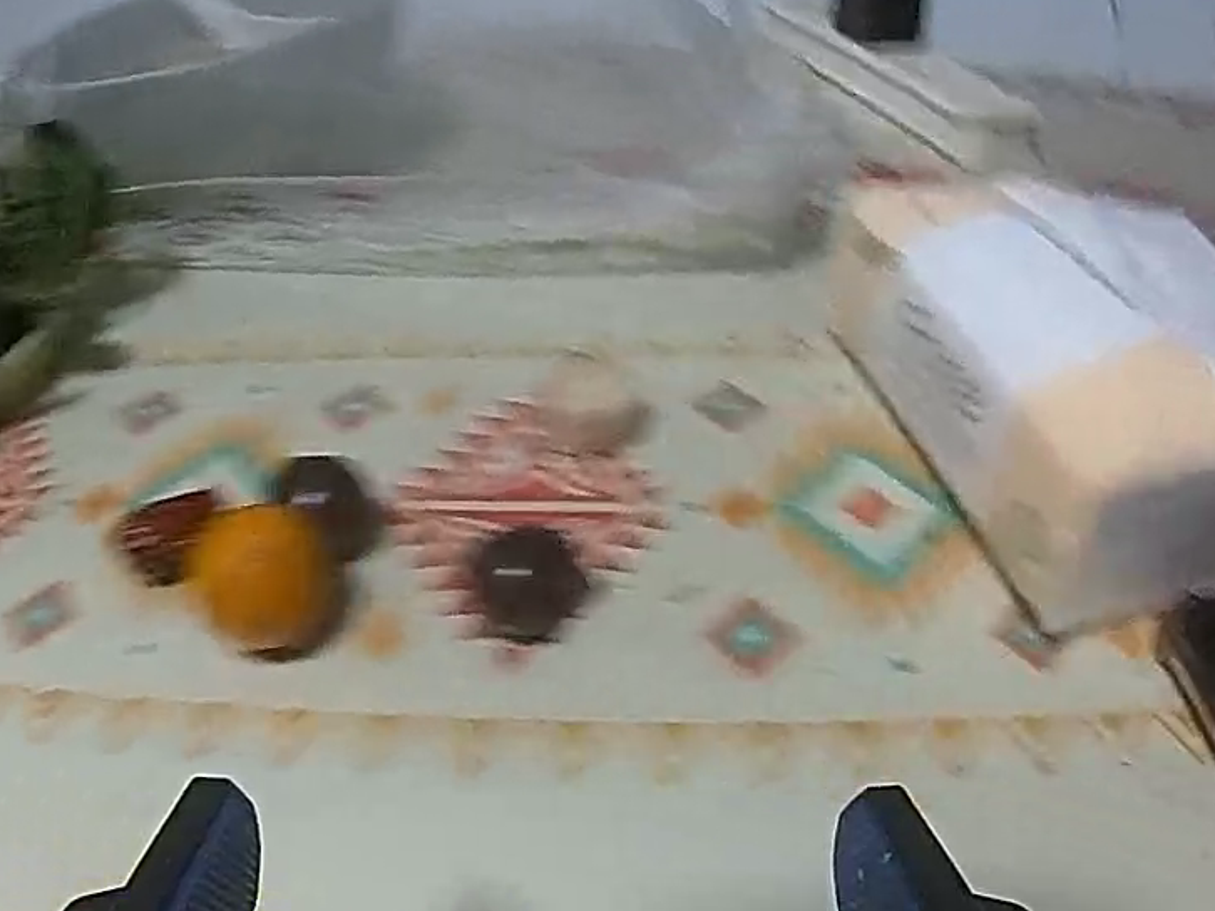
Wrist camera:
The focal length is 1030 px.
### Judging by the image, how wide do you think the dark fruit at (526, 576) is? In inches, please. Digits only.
1.0

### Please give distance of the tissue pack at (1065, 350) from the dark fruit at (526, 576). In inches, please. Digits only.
5.4

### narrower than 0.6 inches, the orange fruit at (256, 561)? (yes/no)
no

